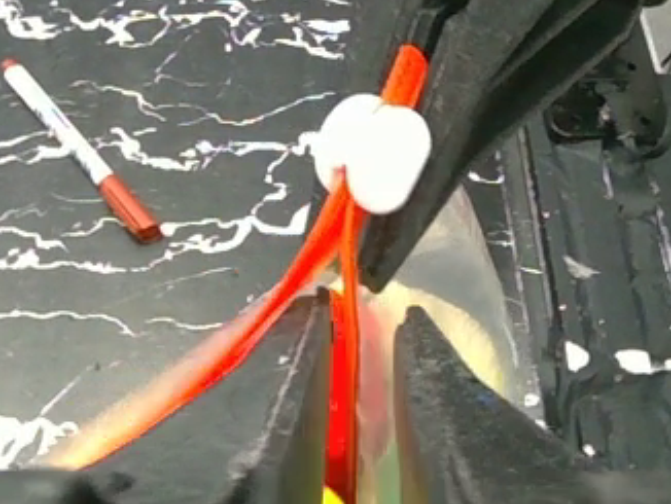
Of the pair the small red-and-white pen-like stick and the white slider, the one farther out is the small red-and-white pen-like stick.
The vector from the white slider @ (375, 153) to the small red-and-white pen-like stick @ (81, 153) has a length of 36.6 centimeters.
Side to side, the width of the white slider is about 1.7 centimeters.
